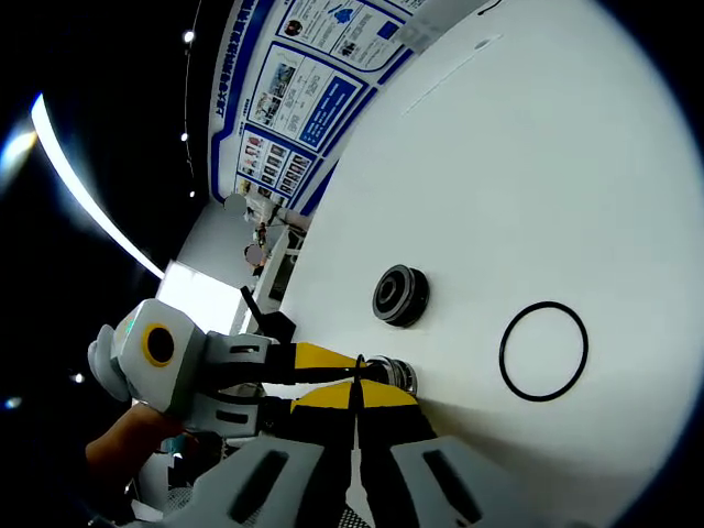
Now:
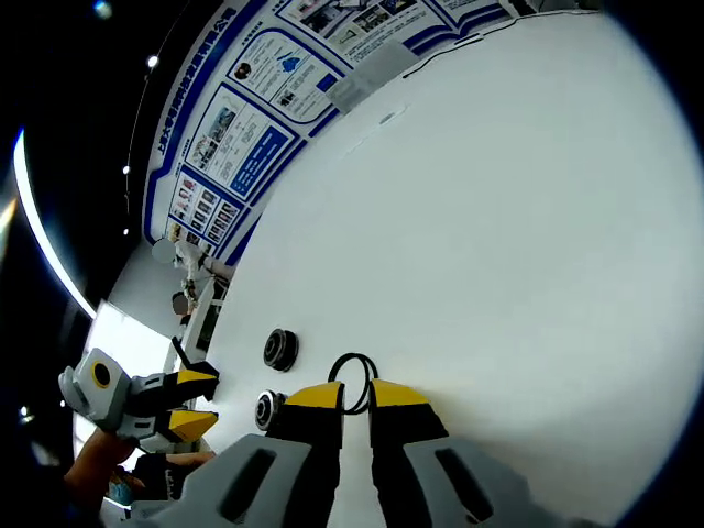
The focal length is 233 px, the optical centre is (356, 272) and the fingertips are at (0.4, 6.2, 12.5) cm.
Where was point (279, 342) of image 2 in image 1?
[404, 285]
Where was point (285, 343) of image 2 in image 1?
[413, 287]
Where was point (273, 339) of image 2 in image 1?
[392, 280]
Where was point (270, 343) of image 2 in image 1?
[386, 286]
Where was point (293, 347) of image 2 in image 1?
[423, 292]
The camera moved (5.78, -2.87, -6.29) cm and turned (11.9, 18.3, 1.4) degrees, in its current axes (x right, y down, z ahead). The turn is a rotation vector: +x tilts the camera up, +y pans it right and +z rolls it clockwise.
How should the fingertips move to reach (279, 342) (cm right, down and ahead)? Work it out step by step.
In image 1: (404, 285)
Lens distortion: too large to triangulate
Depth by eye ~ 21.1 cm
Right of the camera ~ -7.5 cm
Down from the camera ~ 6.9 cm
Offset = (right, down, depth) - fingertips = (-7.5, 6.9, 21.1) - (0.4, 6.2, 12.5) = (-7.9, 0.7, 8.6) cm
Would the fingertips close on that exact spot? no
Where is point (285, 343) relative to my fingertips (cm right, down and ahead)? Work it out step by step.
In image 1: (413, 287)
Lens distortion: too large to triangulate
Depth by eye ~ 20.7 cm
Right of the camera ~ -6.8 cm
Down from the camera ~ 6.8 cm
Offset = (right, down, depth) - fingertips = (-6.8, 6.8, 20.7) - (0.4, 6.2, 12.5) = (-7.2, 0.6, 8.2) cm
Would the fingertips close on that exact spot? no
